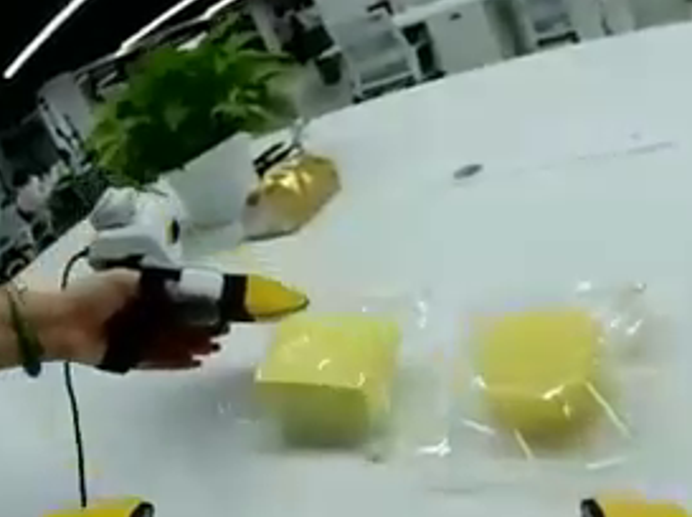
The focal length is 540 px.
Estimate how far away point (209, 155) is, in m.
0.822
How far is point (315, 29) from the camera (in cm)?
499.5
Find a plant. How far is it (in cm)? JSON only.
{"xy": [206, 92], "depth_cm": 79.5}
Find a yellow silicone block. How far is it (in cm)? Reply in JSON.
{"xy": [325, 376], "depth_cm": 35.0}
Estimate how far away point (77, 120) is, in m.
4.633
